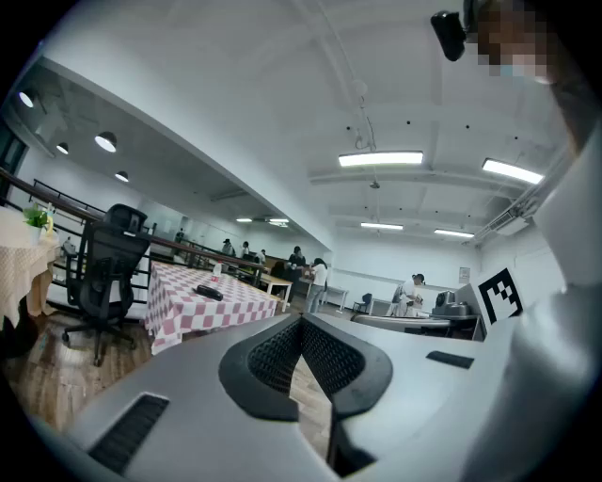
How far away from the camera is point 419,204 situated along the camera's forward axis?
3.080m

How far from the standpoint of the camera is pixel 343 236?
552.5 centimetres

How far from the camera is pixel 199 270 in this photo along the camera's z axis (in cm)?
149.2

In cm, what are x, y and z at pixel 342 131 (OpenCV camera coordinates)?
(78.8, -205.1, 217.1)

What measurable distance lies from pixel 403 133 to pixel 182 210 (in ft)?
23.400

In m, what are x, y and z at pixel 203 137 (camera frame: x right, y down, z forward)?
(-1.217, -1.326, 1.353)

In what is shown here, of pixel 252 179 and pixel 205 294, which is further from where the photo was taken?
pixel 252 179

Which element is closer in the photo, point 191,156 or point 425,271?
point 191,156

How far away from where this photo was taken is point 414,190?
2783 millimetres

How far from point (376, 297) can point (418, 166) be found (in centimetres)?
419.9

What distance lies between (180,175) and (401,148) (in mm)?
6375

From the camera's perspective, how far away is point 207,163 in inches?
63.36

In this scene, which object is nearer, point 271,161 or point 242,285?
point 242,285

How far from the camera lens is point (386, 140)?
1.966 m

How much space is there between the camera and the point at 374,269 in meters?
4.723

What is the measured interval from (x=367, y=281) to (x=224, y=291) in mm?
4884

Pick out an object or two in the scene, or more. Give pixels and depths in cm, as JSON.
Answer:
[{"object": "telephone", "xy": [209, 294], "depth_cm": 82.4}]

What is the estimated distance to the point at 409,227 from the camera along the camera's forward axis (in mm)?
4176
